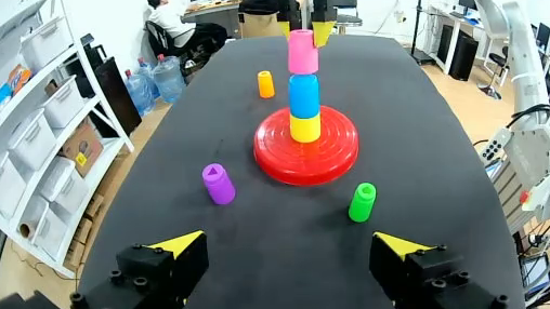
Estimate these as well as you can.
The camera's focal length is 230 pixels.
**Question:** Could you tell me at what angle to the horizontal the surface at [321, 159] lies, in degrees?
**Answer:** 4 degrees

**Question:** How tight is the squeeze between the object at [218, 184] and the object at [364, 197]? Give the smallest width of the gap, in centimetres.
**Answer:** 15.6 centimeters

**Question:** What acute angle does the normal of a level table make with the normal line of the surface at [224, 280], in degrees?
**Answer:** 0 degrees

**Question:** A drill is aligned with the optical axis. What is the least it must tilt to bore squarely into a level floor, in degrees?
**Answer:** 44 degrees

